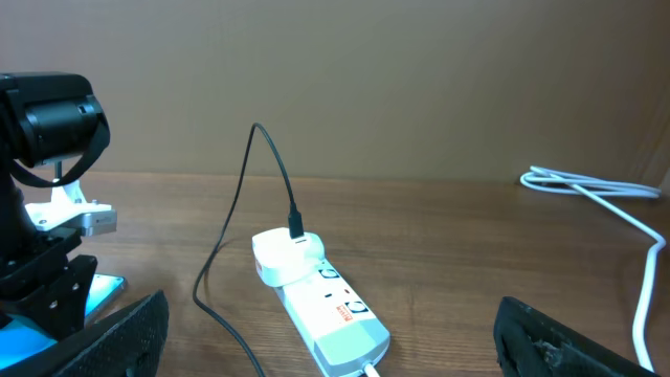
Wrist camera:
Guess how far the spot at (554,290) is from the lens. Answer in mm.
371 mm
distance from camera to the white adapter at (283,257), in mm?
334 mm
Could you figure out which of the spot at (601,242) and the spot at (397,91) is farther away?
the spot at (397,91)
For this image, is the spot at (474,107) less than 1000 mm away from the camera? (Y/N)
Y
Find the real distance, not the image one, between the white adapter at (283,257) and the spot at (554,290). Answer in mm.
299 mm
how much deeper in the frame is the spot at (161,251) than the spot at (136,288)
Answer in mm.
60 mm
